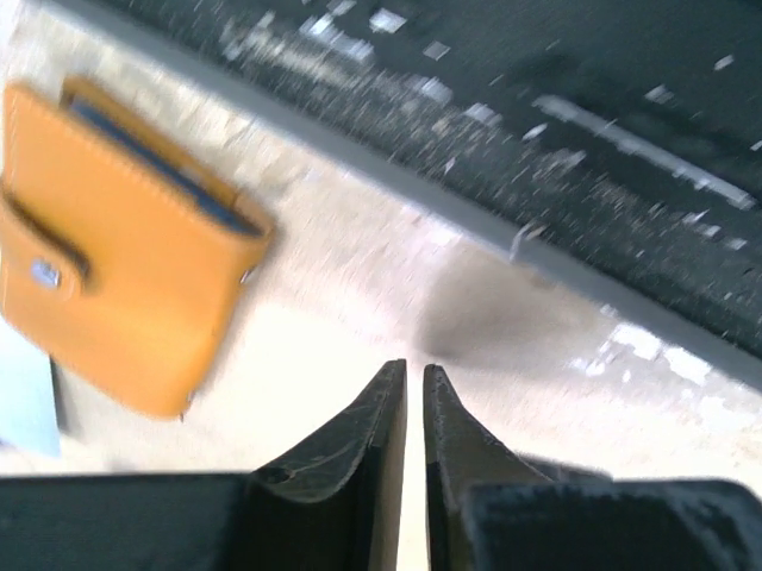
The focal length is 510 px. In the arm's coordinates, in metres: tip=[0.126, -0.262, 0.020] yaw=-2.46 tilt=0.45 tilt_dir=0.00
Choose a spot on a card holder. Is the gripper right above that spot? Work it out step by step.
Card holder: at (133, 238)
Where the gripper would land: (428, 350)
Gap right in the image ≈ -0.085 m
Gap up in the image ≈ 0.032 m
Image right, in the arm's axes = (cos(yaw), sin(yaw)) = (cos(-2.46), sin(-2.46)) = (-0.777, -0.630)
Image up, in the arm's axes = (-sin(yaw), cos(yaw)) = (0.630, -0.777)
Move = gap right × image right + gap up × image up = -0.085 × (-0.777, -0.630) + 0.032 × (0.630, -0.777) = (0.086, 0.029) m
Goal = tip + move = (0.126, -0.262) + (0.086, 0.029) = (0.212, -0.233) m
Length of the move = √(0.086² + 0.029²) = 0.091 m
Lined up (within 0.02 m)? 0.091 ≥ 0.02, so no
